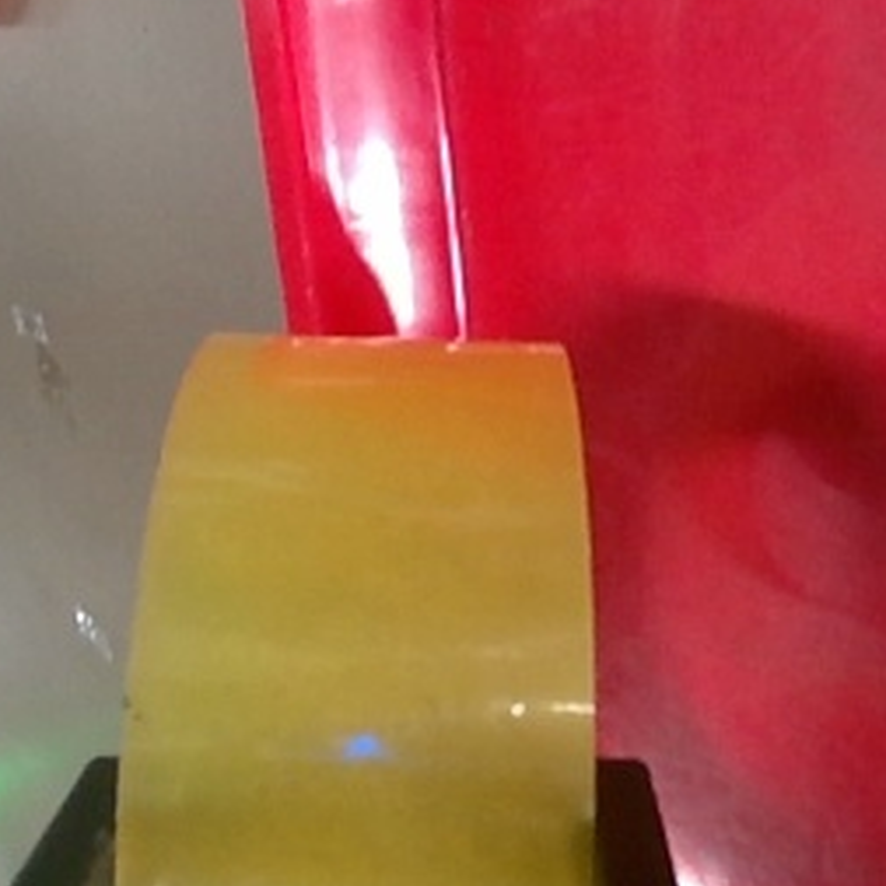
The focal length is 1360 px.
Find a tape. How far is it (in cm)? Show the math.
Location: (351, 684)
Edge pixels: (124, 756), (593, 756)
Size in pixels = 593 - 124 = 469 px
True size: about 4.8 cm
Depth = focal length * true size / size in pixels = 1360 * 4.8 / 469 = 13.9 cm
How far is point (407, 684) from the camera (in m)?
0.141
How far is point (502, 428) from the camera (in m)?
0.159
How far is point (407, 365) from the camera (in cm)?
17.1
